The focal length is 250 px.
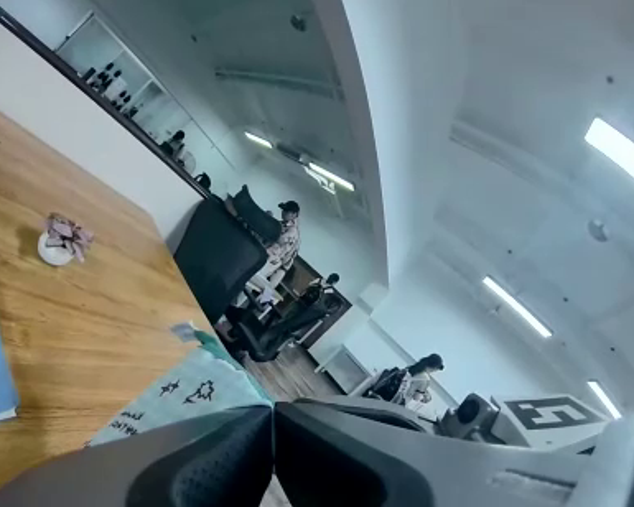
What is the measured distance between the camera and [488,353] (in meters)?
3.939

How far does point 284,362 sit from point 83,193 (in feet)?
10.938

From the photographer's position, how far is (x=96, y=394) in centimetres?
19.0

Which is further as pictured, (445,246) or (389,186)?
(445,246)

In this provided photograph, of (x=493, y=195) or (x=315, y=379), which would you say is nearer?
(x=493, y=195)

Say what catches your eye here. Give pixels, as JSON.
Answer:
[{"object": "pouch fabric", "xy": [162, 402]}]

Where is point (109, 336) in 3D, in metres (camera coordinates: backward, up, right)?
(-0.275, -0.119, -0.303)

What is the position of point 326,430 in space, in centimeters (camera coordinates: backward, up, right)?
(-7.4, -6.1, 0.5)

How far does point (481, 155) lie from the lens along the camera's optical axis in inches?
100.05

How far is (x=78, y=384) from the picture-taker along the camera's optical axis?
0.582 ft

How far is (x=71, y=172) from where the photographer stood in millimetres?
526

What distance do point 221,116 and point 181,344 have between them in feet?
21.897

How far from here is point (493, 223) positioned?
10.365ft

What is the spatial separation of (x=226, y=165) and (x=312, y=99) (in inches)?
108.64

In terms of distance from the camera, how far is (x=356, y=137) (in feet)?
6.837

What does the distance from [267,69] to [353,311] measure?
479.4cm

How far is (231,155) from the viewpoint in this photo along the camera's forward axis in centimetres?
567.6

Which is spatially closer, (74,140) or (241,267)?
(74,140)
